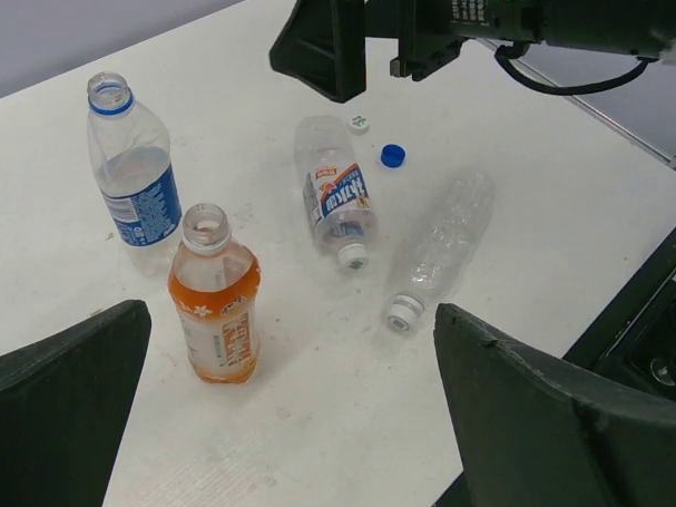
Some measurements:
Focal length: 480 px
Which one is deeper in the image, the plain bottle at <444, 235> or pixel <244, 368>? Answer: plain bottle at <444, 235>
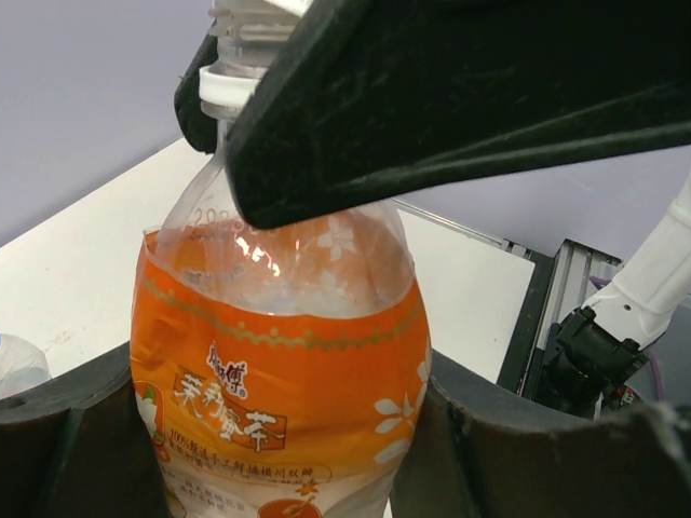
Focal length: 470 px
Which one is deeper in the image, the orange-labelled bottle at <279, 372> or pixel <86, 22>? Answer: pixel <86, 22>
